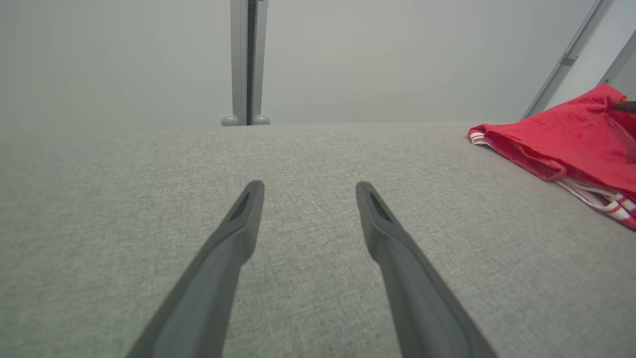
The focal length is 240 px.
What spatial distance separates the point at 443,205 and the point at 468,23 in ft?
2.199

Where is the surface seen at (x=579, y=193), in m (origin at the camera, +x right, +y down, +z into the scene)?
(0.265, 0.020, 0.235)

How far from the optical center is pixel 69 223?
0.412 ft

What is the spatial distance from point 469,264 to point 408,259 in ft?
0.324

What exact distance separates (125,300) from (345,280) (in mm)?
97

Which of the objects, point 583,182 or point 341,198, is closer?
point 341,198

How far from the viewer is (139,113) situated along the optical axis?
47.6cm

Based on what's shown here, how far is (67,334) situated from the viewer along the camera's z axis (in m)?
0.086

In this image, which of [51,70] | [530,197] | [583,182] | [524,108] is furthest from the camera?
[524,108]

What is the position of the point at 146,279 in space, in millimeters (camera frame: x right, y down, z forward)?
(-77, 48, 108)

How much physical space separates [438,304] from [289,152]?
0.592 ft

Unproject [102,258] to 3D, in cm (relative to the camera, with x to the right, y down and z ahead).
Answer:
(-10.3, 4.1, 11.2)

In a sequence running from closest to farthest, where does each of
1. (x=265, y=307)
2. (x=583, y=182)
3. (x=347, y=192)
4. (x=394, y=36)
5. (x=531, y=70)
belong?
(x=265, y=307), (x=347, y=192), (x=583, y=182), (x=394, y=36), (x=531, y=70)

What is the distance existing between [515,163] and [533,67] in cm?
80.9

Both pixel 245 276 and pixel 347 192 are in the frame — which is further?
pixel 347 192

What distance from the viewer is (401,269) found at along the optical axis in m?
0.068

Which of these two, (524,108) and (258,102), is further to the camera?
(524,108)

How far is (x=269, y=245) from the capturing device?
132 millimetres

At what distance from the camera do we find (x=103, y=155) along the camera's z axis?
0.600 ft

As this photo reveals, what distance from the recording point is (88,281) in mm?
103

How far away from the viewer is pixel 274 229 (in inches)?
5.58

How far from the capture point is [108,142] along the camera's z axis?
202 mm

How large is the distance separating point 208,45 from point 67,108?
0.921 ft
